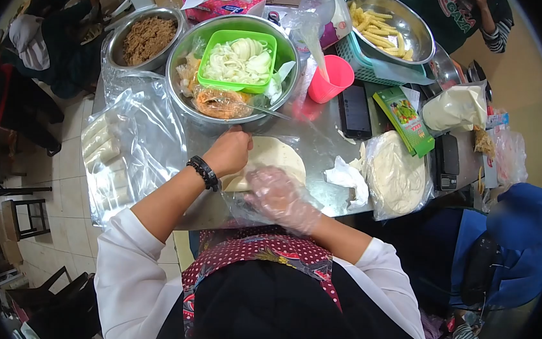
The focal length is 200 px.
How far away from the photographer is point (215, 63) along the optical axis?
0.35m

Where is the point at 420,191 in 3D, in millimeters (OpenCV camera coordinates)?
(413, 61, 426)

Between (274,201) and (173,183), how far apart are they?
0.17 m

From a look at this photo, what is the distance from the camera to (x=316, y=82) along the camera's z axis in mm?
416

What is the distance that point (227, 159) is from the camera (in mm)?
318

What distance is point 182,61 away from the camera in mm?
359

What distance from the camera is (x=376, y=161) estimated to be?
1.344 ft

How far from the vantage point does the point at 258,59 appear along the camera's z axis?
0.38 meters

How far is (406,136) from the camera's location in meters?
0.40

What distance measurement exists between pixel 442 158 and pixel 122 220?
2.459 ft

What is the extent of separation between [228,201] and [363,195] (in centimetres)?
29.1

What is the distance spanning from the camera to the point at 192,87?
347 millimetres

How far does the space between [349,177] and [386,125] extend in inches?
7.77

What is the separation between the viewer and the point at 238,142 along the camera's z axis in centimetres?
33.2

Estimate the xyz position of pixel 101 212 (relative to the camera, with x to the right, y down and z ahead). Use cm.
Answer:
(-36.2, 9.4, 29.9)

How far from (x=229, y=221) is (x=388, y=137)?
415 millimetres

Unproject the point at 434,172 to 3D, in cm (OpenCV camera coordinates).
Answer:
(49.3, 0.9, 44.5)

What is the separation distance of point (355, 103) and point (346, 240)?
317 millimetres
